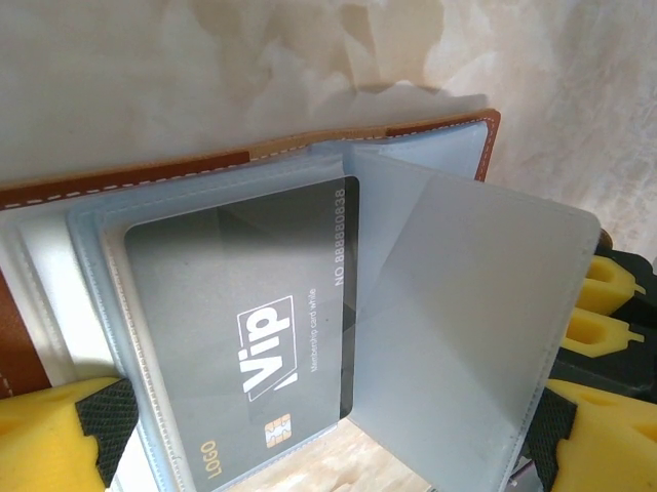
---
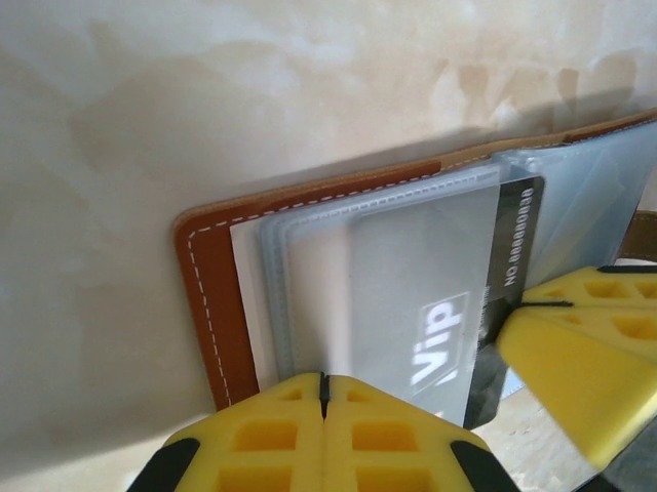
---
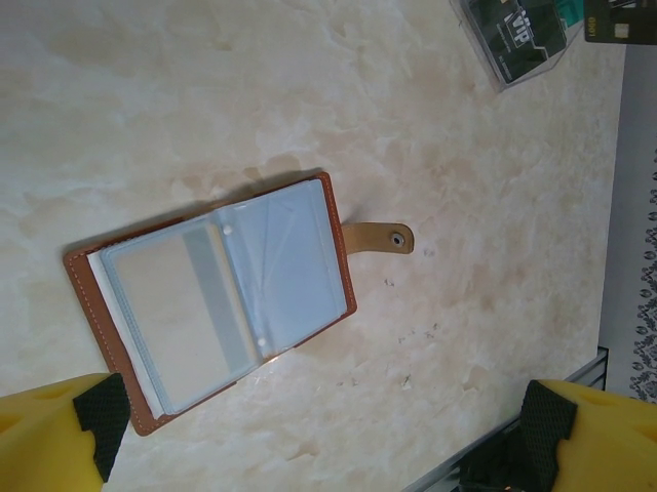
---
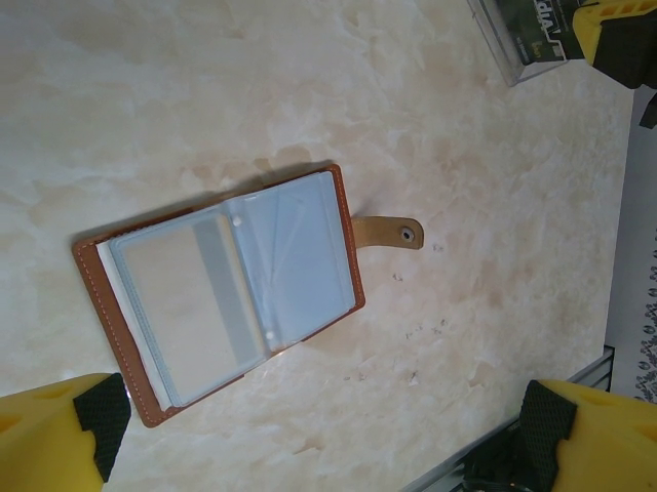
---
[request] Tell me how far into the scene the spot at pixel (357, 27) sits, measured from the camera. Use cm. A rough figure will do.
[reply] 26 centimetres.
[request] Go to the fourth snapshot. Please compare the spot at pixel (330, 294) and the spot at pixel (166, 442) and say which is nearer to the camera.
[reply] The spot at pixel (166, 442).
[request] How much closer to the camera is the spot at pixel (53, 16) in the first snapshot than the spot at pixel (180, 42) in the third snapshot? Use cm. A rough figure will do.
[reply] 14 centimetres.
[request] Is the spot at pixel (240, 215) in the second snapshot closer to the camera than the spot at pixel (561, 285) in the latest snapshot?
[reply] Yes.
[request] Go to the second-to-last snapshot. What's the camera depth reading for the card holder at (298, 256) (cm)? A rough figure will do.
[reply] 25 centimetres.
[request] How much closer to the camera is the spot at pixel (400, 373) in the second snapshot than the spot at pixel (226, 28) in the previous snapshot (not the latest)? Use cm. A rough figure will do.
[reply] 11 centimetres.
